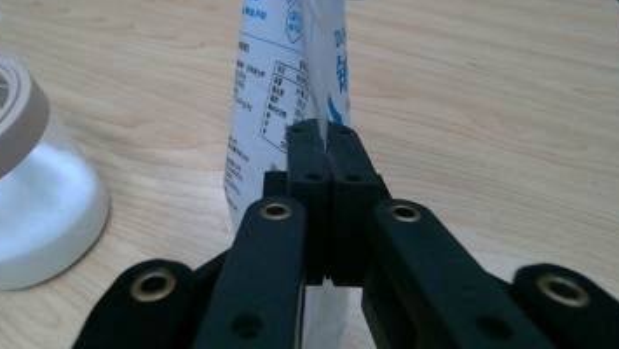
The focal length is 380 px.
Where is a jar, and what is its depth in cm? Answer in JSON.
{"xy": [14, 196], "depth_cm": 15.7}
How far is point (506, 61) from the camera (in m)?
0.308
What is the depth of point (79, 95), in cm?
29.9
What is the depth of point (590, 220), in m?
0.212
